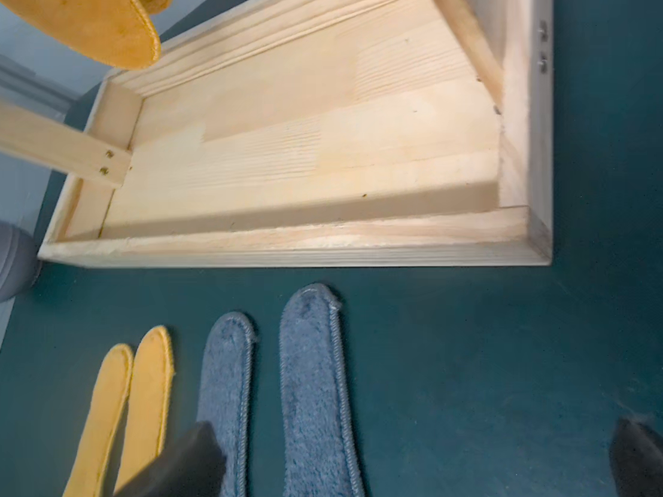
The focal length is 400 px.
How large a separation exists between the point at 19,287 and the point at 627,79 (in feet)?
2.519

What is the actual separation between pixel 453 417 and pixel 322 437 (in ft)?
0.296

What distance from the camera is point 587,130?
0.212 m

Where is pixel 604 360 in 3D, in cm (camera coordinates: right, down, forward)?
(13.7, 5.3, 18.4)

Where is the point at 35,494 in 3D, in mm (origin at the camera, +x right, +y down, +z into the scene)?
(-290, 229, 497)

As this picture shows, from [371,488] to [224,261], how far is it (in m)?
0.207

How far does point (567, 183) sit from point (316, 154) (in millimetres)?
209

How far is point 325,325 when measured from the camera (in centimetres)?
29.7

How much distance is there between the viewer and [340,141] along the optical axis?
0.339m

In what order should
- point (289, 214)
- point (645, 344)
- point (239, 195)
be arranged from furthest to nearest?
point (239, 195) > point (289, 214) > point (645, 344)

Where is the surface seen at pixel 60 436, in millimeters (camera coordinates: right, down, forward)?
(-271, 179, 498)

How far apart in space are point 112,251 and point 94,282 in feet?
0.484

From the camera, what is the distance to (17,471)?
533 mm

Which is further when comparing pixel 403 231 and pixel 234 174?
pixel 234 174

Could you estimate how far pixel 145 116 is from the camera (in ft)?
1.933

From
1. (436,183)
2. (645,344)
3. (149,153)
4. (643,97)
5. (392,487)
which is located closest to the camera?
(645,344)

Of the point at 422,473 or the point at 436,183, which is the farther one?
the point at 436,183

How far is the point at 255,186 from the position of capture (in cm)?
39.7

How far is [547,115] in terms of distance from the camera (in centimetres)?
22.0

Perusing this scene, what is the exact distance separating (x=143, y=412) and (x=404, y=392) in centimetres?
26.3

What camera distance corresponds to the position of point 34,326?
2.041ft

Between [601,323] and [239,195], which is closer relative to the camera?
[601,323]

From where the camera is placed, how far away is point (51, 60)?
2.543 ft
